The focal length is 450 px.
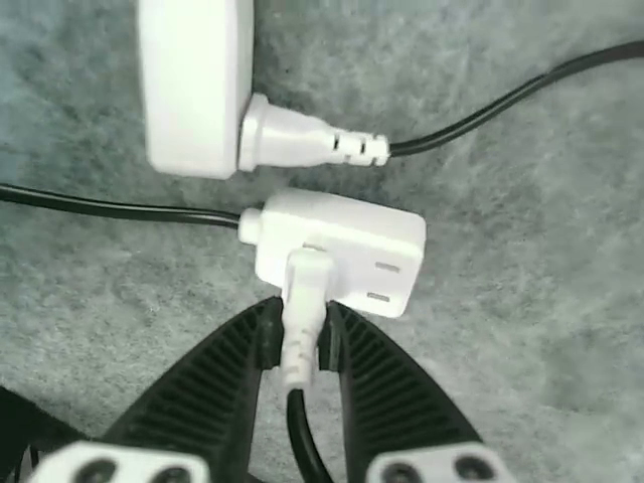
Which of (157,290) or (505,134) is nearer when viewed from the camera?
(505,134)

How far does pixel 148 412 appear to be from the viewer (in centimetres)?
8.1

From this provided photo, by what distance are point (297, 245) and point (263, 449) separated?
0.500 feet

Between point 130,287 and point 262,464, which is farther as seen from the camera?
point 262,464

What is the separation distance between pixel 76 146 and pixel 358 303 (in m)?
0.101

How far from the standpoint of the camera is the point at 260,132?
0.111 metres

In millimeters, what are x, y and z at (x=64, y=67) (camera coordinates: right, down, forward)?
(-76, -49, 129)

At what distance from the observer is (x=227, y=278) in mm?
169

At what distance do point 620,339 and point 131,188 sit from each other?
0.599 ft

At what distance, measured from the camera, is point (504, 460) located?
222mm

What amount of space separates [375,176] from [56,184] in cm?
10.5

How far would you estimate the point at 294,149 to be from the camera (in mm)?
116

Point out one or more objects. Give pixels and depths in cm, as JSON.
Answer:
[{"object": "rounded white plug", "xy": [304, 277], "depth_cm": 12.8}]

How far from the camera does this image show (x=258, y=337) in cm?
11.1

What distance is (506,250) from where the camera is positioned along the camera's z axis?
5.96 inches

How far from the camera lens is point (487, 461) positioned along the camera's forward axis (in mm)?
74

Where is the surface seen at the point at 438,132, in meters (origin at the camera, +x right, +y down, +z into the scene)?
(0.030, -0.031, 0.126)

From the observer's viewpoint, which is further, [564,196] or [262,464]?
[262,464]
